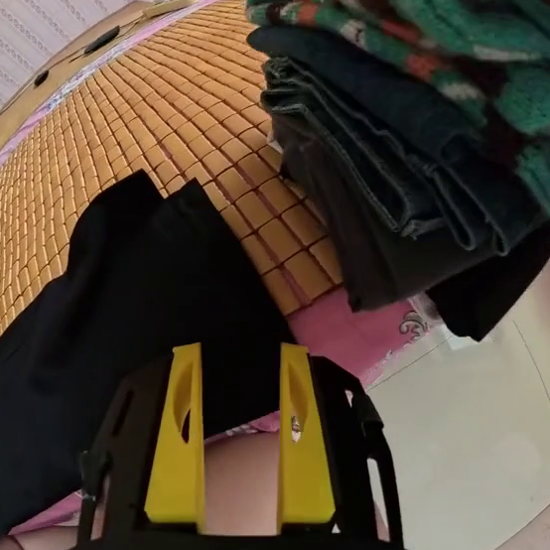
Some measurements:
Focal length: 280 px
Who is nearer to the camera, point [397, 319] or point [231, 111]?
point [397, 319]
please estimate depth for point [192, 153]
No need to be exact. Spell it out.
eleven inches
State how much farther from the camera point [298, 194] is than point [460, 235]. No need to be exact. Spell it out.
five inches
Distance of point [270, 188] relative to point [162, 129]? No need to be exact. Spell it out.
eight inches
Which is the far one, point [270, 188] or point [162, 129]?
point [162, 129]
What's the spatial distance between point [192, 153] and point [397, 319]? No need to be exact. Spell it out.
ten inches
